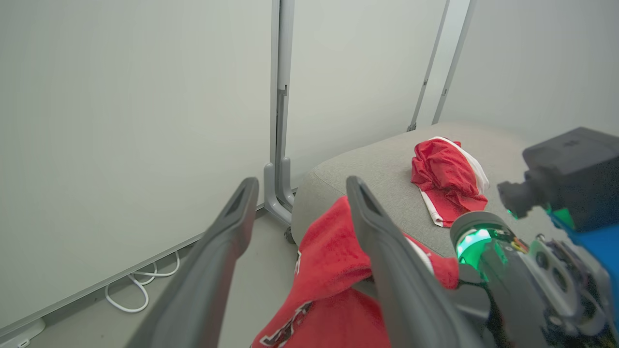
Distance from the surface at (503, 127) to the surface at (446, 32)? approximately 22.7in
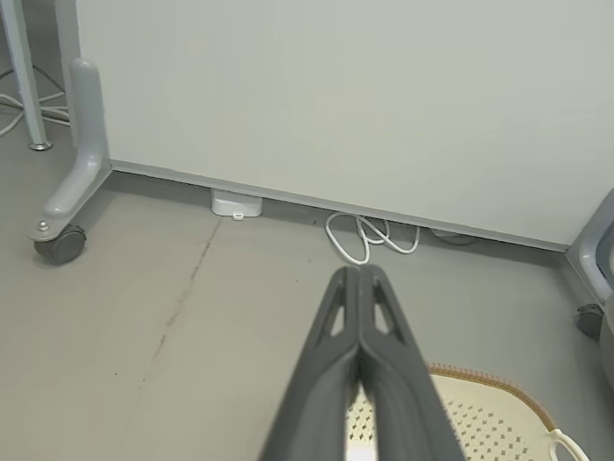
Distance from the surface at (187, 303) to the surface at (29, 345)? approximately 7.7in
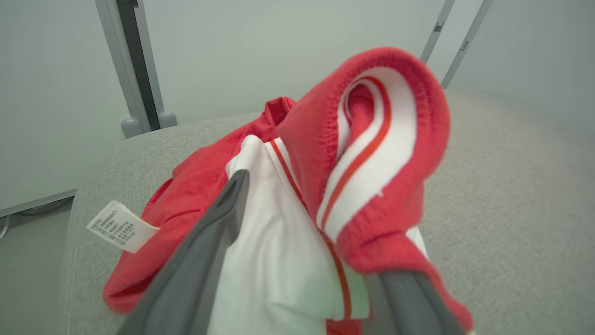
Distance from the surface at (459, 32) to the surface at (222, 59)? approximately 34.4in
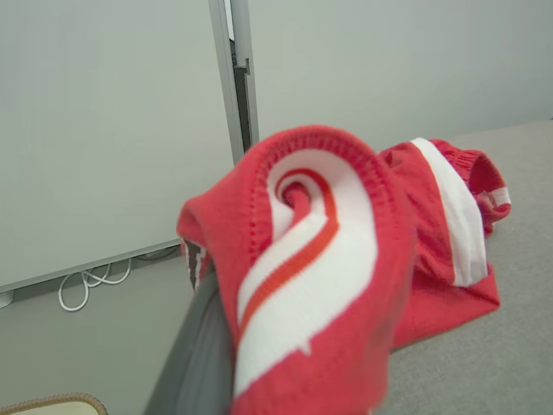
Distance from the surface at (46, 166) to the surface at (196, 38)? approximately 16.2in
